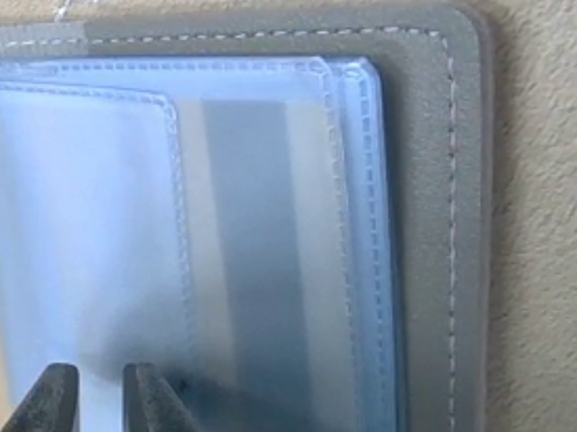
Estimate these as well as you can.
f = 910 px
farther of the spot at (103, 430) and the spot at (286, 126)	the spot at (103, 430)
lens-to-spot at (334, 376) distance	0.129 m
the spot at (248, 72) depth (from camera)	0.120 m
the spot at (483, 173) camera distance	0.113 m
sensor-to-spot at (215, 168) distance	0.127 m
